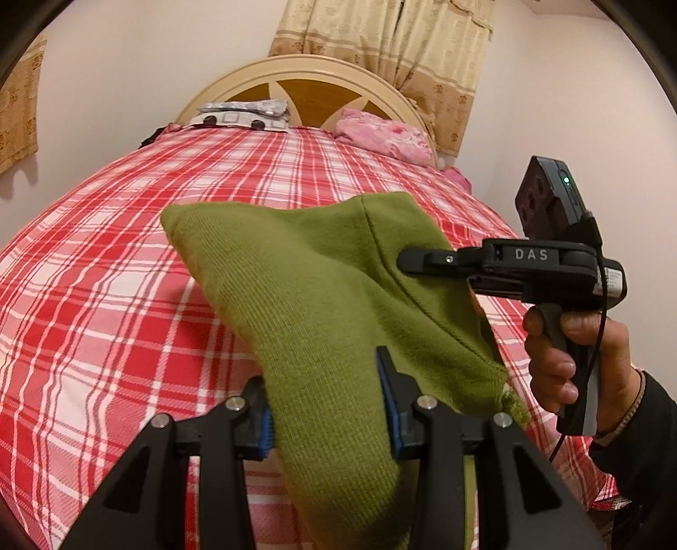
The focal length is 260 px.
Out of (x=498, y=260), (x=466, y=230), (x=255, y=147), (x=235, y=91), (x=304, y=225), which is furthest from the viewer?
(x=235, y=91)

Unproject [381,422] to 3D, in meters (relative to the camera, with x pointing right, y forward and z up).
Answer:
(0.017, 0.078, -0.044)

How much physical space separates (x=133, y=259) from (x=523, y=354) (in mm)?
530

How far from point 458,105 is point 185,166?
1899 millimetres

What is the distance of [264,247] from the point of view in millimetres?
128

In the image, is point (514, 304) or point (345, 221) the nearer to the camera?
point (345, 221)

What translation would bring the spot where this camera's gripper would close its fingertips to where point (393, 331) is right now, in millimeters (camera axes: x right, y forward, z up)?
(37, 18, 11)

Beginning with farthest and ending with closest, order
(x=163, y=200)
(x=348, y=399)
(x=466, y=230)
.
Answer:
(x=466, y=230) > (x=163, y=200) > (x=348, y=399)

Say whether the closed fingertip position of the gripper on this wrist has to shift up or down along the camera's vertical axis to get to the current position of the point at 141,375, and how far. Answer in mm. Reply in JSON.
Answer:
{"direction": "down", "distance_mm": 35}

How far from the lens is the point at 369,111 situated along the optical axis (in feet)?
4.655

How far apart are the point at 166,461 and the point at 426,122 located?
2.052 meters

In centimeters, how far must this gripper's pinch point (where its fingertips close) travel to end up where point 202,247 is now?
9.4

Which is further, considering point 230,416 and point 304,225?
point 304,225

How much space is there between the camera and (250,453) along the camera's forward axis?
0.212 ft

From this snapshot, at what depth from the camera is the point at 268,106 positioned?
1.121 metres

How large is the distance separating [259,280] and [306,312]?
0.089 ft

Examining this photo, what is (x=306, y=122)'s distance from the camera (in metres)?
1.440

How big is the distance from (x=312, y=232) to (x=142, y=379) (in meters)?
0.181

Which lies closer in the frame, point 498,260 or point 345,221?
point 498,260

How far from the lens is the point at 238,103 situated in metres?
1.093

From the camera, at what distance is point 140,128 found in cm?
120.9

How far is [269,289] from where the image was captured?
0.110 meters

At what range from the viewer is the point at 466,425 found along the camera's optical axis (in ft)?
0.227

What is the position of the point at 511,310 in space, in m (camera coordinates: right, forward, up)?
(0.303, 0.361, -0.034)

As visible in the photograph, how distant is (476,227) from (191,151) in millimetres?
931

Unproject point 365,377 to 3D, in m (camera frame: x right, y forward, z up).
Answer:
(0.012, 0.091, -0.032)

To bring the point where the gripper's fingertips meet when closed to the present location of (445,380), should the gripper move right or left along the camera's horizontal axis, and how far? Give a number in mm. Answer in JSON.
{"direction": "right", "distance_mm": 72}
